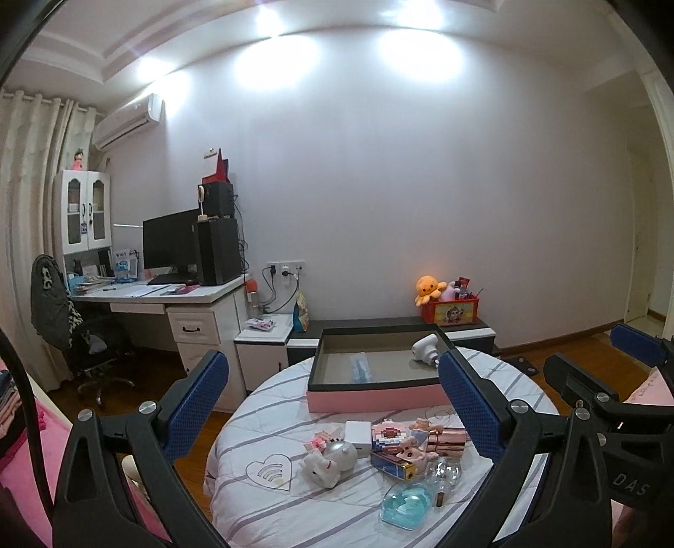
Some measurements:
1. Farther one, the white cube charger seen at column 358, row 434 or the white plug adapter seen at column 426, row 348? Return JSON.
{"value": "white plug adapter"}
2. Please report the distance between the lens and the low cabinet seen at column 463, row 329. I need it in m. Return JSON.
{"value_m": 1.306}
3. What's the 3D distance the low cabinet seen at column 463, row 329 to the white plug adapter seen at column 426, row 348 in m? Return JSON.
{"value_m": 0.997}
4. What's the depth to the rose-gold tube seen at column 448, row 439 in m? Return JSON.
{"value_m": 0.252}
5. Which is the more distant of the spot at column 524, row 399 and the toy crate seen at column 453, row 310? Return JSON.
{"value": "toy crate seen at column 453, row 310"}
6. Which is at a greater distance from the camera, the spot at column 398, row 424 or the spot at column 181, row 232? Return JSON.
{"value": "spot at column 181, row 232"}
